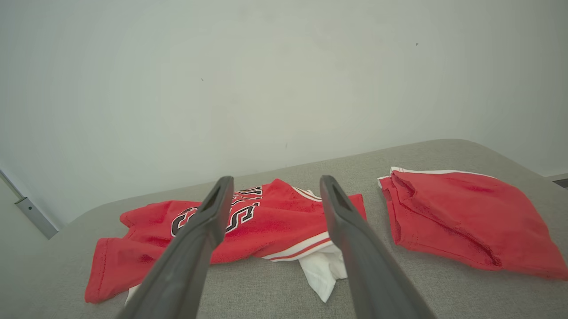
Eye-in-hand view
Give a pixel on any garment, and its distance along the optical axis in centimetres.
(266, 226), 27 cm

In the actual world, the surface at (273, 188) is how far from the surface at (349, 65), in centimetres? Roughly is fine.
40 cm.

